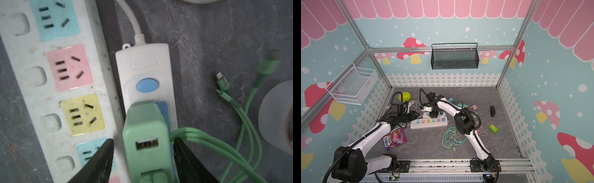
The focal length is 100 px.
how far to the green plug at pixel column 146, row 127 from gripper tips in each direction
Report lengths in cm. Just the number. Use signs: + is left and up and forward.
[-0.1, +3.9, -1.5]
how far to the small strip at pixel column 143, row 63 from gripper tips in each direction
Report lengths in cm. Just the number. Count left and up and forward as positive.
[+0.2, +6.4, +3.5]
